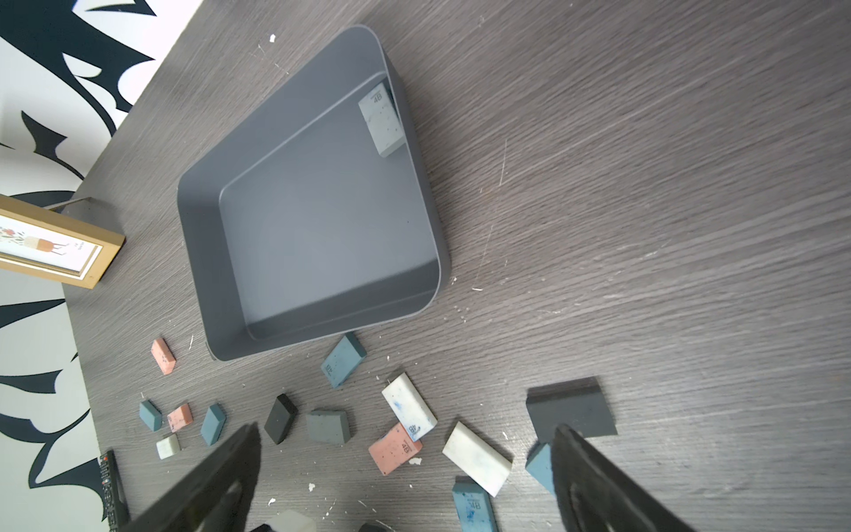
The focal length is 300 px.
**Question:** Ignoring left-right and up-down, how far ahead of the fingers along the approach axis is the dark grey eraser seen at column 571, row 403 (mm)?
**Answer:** Roughly 69 mm.

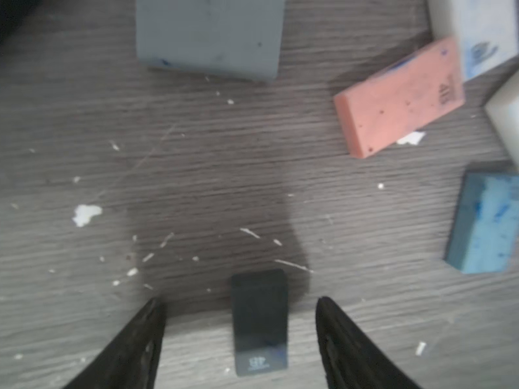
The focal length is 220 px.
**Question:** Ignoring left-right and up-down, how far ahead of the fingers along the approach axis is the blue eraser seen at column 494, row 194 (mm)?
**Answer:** Roughly 20 mm.

